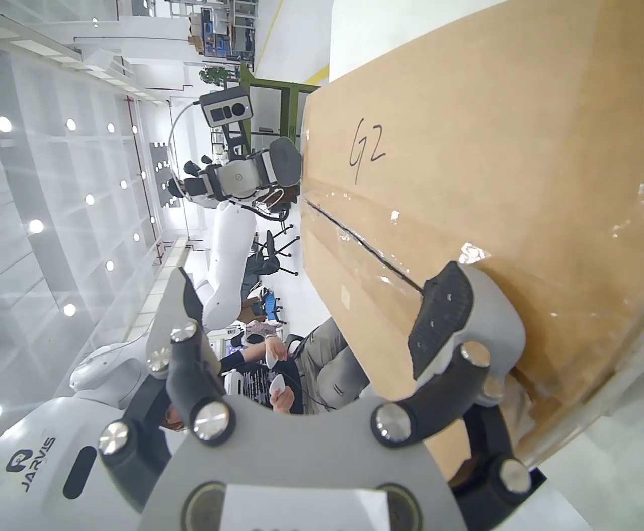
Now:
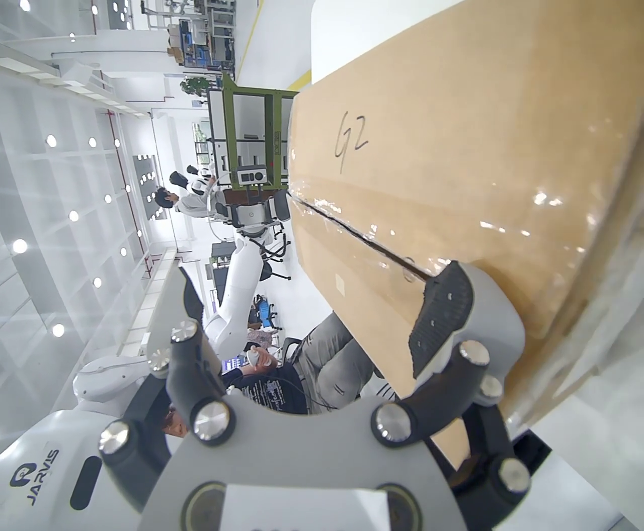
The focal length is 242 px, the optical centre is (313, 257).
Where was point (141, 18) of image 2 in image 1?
[163, 5]
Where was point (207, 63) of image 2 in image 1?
[226, 52]
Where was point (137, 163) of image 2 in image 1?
[153, 150]
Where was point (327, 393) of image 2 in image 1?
[326, 393]
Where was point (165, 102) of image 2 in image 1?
[183, 90]
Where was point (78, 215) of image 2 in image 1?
[94, 199]
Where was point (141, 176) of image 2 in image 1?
[157, 163]
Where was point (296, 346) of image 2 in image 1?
[298, 343]
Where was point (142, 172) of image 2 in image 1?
[157, 160]
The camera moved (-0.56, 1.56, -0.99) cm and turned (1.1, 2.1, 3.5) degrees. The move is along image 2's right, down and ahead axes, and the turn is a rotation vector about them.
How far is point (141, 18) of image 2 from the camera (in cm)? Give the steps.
In image 1: (163, 5)
Lens distortion: too large to triangulate
Depth ≈ 446.8 cm
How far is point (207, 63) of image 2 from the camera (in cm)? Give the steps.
In image 1: (226, 52)
Lens distortion: too large to triangulate
Depth ≈ 477.4 cm
